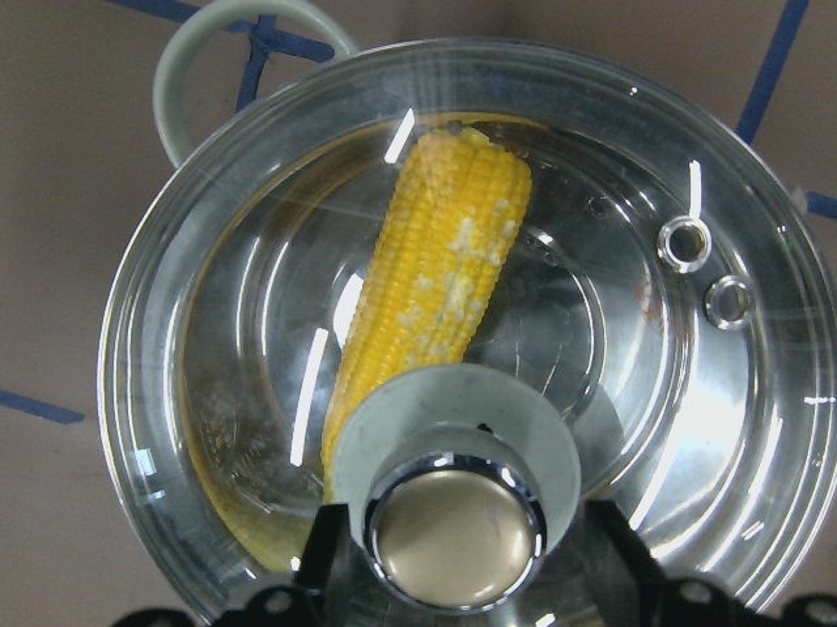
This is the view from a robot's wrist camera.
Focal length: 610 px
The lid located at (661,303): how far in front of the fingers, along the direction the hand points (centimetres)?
Approx. 11.0 centimetres.

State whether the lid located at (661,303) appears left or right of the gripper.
Right.

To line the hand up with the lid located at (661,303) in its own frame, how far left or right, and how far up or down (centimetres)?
Right by 9.2 centimetres and up by 5.0 centimetres.

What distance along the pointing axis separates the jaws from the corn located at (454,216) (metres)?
Approx. 0.070 metres.

